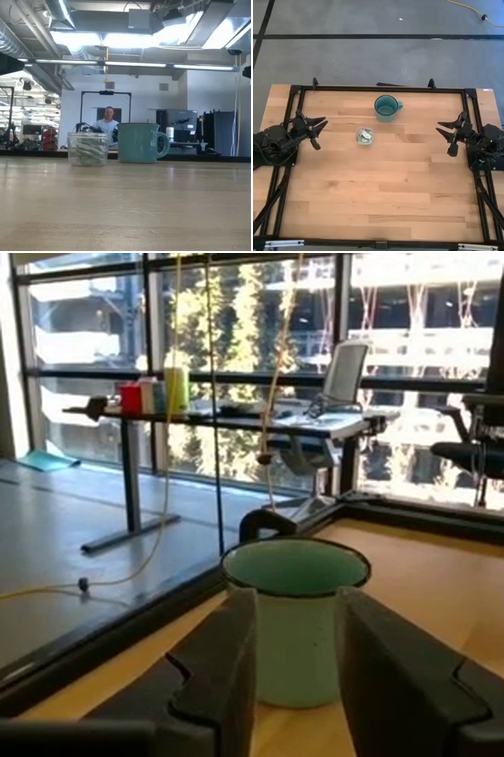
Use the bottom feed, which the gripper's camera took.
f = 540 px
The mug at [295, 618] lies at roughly 0.36 metres from the camera.
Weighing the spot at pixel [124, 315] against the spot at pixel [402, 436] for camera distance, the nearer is the spot at pixel [402, 436].
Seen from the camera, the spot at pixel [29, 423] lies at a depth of 4.83 metres.
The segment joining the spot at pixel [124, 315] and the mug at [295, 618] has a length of 4.17 metres.
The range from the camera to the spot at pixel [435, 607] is 0.55 metres.
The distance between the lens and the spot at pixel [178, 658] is 0.07 metres.
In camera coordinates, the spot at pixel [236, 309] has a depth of 3.59 metres.
